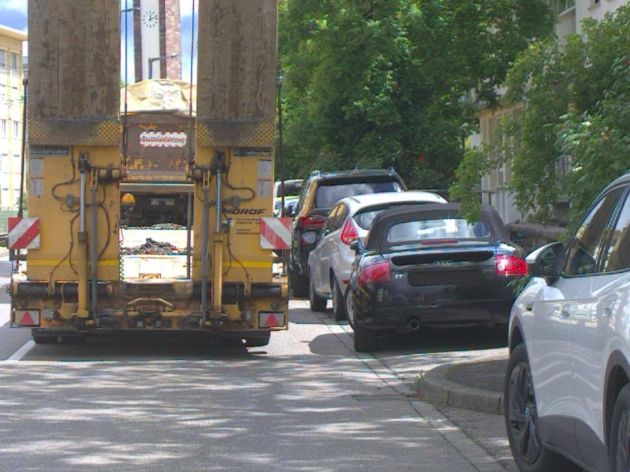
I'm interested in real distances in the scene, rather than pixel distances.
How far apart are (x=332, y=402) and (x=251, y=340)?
562 cm

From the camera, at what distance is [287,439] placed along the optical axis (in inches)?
569

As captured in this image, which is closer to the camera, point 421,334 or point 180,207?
point 421,334

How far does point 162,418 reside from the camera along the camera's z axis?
51.1 ft

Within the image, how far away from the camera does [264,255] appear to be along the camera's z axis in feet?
67.7

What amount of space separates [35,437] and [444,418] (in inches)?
113

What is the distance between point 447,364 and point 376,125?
27.8m

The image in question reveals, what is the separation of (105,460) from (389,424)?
2706mm

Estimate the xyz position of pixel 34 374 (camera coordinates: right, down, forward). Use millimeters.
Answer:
(-2314, 1134, 19119)

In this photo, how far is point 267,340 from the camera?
22.3 m

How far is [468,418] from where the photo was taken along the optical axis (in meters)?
15.6

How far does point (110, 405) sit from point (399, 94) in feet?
99.5

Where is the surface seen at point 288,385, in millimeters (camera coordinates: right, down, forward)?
(-207, 1174, 18356)

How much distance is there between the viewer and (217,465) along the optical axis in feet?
42.7

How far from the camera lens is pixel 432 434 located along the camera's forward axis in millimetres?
14597

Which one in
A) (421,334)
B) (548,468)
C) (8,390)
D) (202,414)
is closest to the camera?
(548,468)

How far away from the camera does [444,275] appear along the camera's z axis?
70.6 feet

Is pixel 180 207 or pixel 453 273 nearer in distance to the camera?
pixel 453 273

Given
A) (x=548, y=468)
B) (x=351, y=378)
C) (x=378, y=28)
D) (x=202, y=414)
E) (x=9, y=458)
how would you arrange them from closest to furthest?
(x=548, y=468)
(x=9, y=458)
(x=202, y=414)
(x=351, y=378)
(x=378, y=28)

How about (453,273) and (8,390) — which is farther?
(453,273)

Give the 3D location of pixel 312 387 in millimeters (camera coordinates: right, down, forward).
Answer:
(-21, 1169, 18024)

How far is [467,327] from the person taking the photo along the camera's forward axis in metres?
21.6

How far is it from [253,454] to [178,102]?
18.5m
